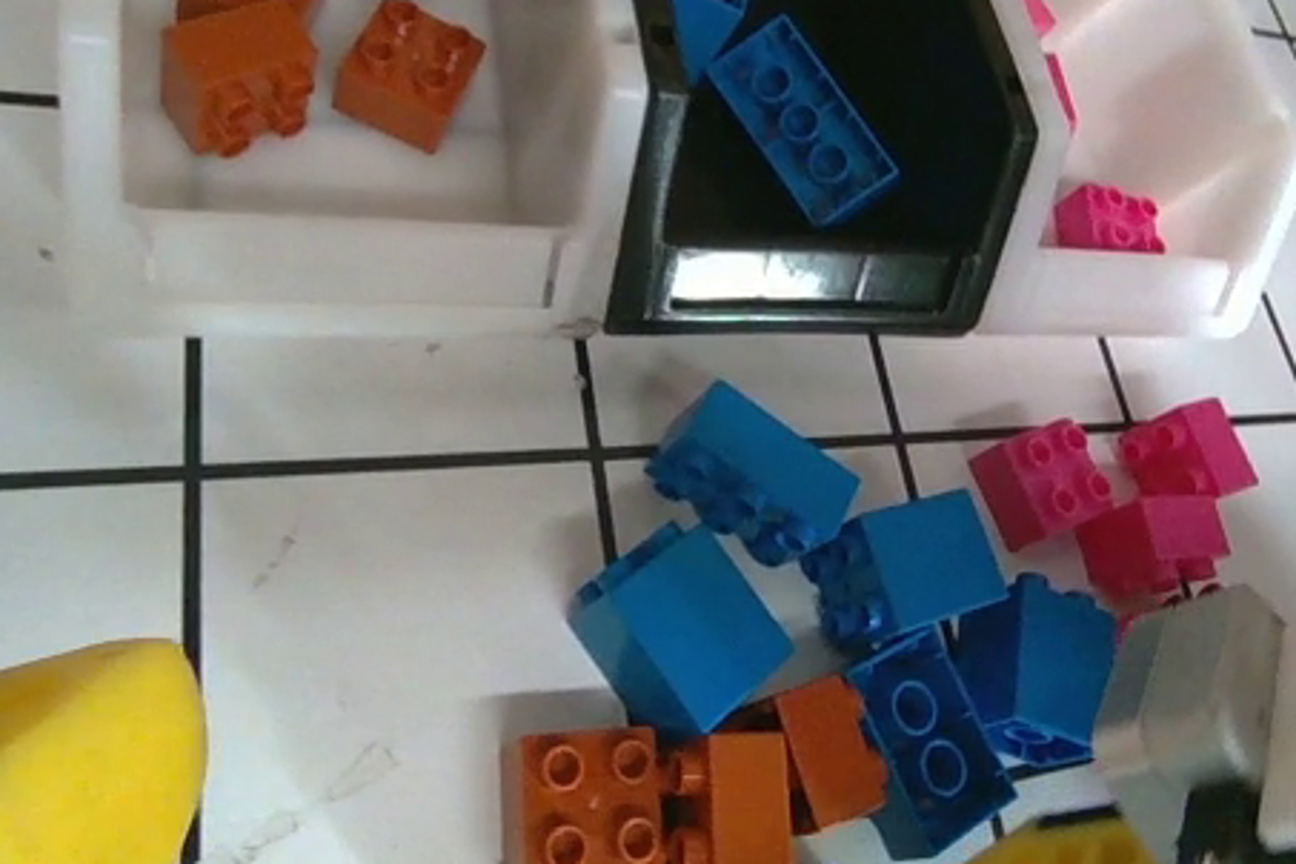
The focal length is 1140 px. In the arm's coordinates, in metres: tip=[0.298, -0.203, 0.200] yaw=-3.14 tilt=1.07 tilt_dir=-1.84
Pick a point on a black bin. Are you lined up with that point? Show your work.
Black bin: pixel (931, 50)
Where the gripper would land if it went straight down: (350, 856)
Gap right in the picture: about 0.125 m
Gap up in the picture: about 0.228 m
Picture right, in the arm's axes = (cos(yaw), sin(yaw)) = (cos(-3.14), sin(-3.14)) = (-1.000, -0.002)
Picture up, in the arm's axes = (-sin(yaw), cos(yaw)) = (0.002, -1.000)
Move = gap right * picture right + gap up * picture up = 0.125 * (-1.000, -0.002) + 0.228 * (0.002, -1.000) = (-0.125, -0.228) m
Goal = tip + move = (0.298, -0.203) + (-0.125, -0.228) = (0.173, -0.431) m
Length of the move = sqrt((-0.125)^2 + (-0.228)^2) = 0.260 m
Lined up (within 0.02 m)? 0.260 >= 0.02, so no
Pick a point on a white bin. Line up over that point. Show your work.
White bin: pixel (1174, 21)
Where the gripper would land if it went straight down: (350, 856)
Gap right in the picture: about 0.237 m
Gap up in the picture: about 0.286 m
Picture right, in the arm's axes = (cos(yaw), sin(yaw)) = (cos(-3.14), sin(-3.14)) = (-1.000, -0.002)
Picture up, in the arm's axes = (-sin(yaw), cos(yaw)) = (0.002, -1.000)
Move = gap right * picture right + gap up * picture up = 0.237 * (-1.000, -0.002) + 0.286 * (0.002, -1.000) = (-0.236, -0.286) m
Goal = tip + move = (0.298, -0.203) + (-0.236, -0.286) = (0.062, -0.489) m
Length of the move = sqrt((-0.236)^2 + (-0.286)^2) = 0.371 m
Already lined up (within 0.02 m)? 0.371 >= 0.02, so no
